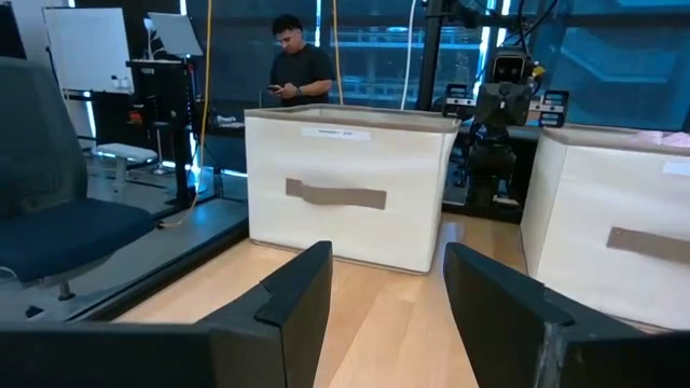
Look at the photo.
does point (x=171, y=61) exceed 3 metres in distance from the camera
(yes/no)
no
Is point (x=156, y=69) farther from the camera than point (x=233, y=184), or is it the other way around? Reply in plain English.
Of point (x=156, y=69) and point (x=233, y=184), the more distant from the viewpoint is point (x=233, y=184).
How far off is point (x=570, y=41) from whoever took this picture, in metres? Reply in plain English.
The distance from the camera to point (x=570, y=41) is 2.7 metres.
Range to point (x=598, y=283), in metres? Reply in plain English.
Relative to the camera, point (x=598, y=283) sits at a depth of 0.4 metres.
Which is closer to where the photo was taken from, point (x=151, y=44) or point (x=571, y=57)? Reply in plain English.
Out of point (x=151, y=44) and point (x=571, y=57), closest to the camera is point (x=571, y=57).
